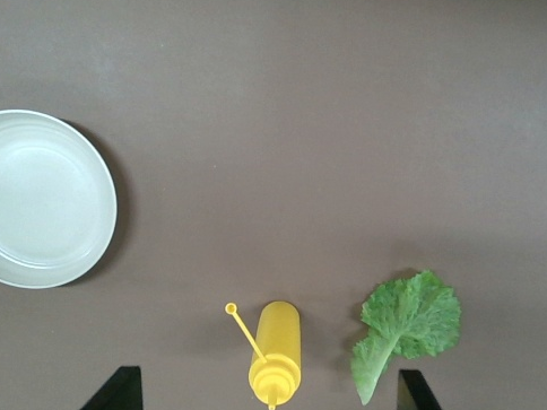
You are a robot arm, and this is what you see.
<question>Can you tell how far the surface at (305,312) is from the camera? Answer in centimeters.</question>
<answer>52.4</answer>
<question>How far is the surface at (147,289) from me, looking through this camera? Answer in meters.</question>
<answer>0.530</answer>
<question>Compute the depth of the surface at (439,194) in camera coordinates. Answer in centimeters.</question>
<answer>49.5</answer>
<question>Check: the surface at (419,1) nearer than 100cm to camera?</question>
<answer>yes</answer>
